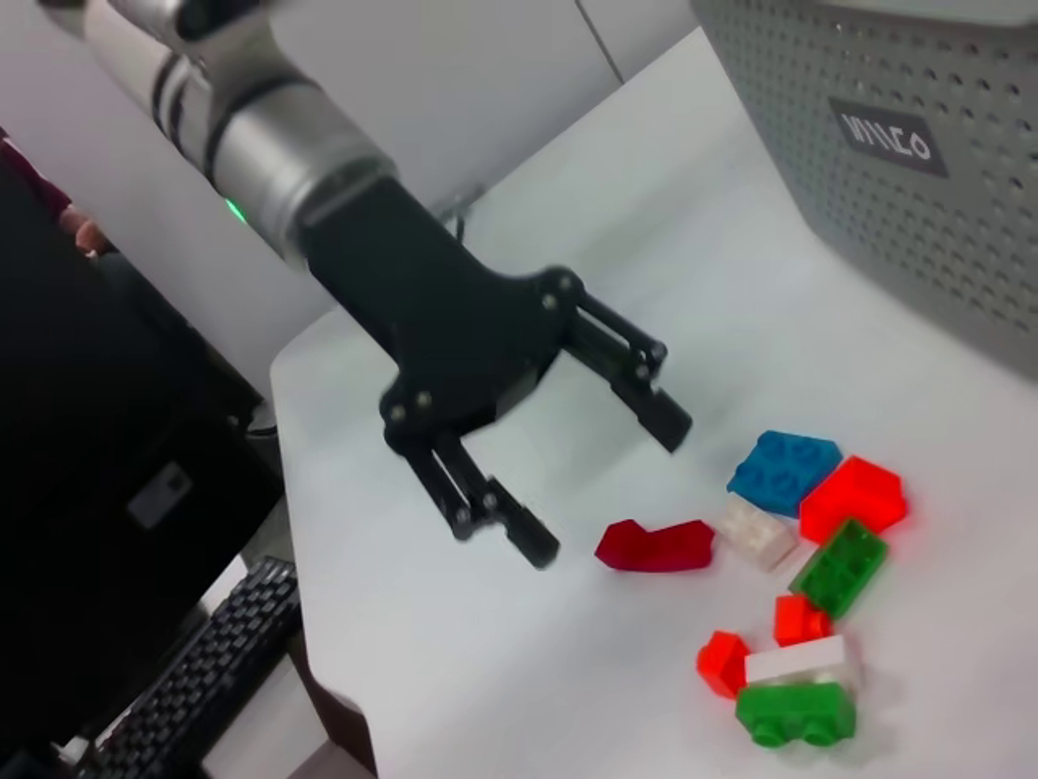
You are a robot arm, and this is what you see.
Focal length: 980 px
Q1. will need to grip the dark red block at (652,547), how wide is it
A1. 0.7 inches

